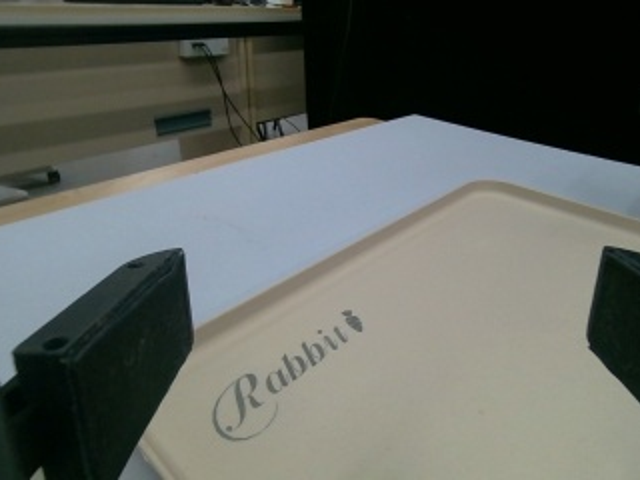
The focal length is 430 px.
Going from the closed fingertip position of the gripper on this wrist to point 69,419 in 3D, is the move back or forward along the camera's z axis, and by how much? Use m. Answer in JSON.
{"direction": "back", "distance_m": 0.052}

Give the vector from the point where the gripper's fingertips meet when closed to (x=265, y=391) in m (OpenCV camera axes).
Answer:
(-0.042, 0.065, 0.093)

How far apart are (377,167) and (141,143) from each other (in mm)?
1108

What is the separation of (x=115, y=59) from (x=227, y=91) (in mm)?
364

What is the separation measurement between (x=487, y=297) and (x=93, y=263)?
26.5cm

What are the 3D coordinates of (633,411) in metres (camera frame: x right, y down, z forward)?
(0.145, 0.079, 0.193)

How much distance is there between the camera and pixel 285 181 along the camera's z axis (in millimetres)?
440

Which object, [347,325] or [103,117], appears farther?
[103,117]

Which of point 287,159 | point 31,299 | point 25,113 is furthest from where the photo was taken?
point 25,113

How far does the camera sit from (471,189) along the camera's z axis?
40.9 cm

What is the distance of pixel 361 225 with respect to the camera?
0.360 m

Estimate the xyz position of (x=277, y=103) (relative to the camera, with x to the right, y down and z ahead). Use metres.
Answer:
(-0.159, -0.514, 1.630)

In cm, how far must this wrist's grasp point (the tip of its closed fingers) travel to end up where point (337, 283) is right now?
17.2

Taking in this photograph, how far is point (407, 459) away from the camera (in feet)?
0.572

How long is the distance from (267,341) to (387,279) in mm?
94

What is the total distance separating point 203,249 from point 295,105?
1.467 metres

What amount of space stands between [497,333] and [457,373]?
43 millimetres

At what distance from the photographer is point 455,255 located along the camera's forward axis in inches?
12.41

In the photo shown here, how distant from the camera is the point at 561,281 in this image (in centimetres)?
28.7

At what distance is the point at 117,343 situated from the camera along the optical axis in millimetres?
69

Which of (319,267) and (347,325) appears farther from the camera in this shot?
(319,267)

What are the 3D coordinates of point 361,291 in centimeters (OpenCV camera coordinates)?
(2.6, 3.2, 27.6)

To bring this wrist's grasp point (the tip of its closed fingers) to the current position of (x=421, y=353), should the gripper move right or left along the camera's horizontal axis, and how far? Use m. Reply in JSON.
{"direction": "right", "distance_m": 0.038}

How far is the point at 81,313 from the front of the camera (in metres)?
0.070

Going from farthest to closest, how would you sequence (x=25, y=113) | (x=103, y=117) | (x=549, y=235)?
(x=103, y=117), (x=25, y=113), (x=549, y=235)

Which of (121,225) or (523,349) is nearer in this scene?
(523,349)

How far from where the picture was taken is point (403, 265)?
0.303 m
